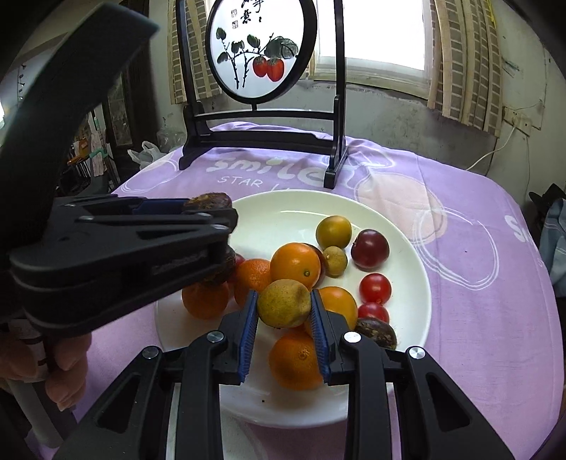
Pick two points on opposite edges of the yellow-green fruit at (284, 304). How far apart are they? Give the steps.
Physical size ~ 2.6 cm
Edges: (283, 279), (285, 328)
Apparent size = sqrt((285 - 283)**2 + (328 - 279)**2) = 49 px
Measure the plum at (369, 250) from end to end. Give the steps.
Physical size ~ 4.1 cm
Edges: (358, 268), (381, 233)
Apparent size = sqrt((381 - 358)**2 + (268 - 233)**2) = 42 px
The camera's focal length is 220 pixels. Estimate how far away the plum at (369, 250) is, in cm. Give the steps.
Distance from the camera = focal length * physical size / apparent size = 220 * 4.1 / 42 = 21.5 cm
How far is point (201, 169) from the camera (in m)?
0.42
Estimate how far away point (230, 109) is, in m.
1.03
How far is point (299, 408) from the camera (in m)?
0.12
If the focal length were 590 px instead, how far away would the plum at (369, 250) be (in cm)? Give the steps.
Distance from the camera = focal length * physical size / apparent size = 590 * 4.1 / 42 = 57.6 cm
